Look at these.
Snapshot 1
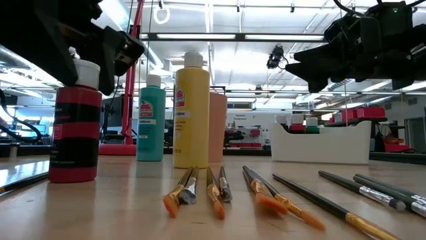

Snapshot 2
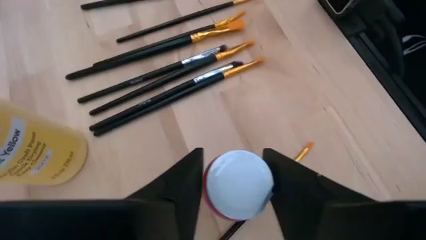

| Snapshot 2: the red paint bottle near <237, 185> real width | 0.027 metres |
